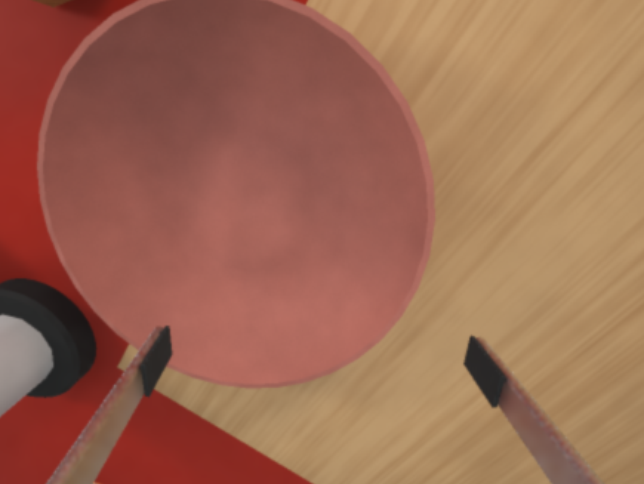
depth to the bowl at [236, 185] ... 20.0cm
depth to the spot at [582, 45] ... 17.0cm
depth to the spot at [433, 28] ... 17.2cm
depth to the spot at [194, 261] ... 21.8cm
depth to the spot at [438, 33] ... 17.3cm
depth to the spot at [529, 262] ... 20.4cm
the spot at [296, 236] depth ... 20.7cm
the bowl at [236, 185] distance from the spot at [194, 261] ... 5.6cm
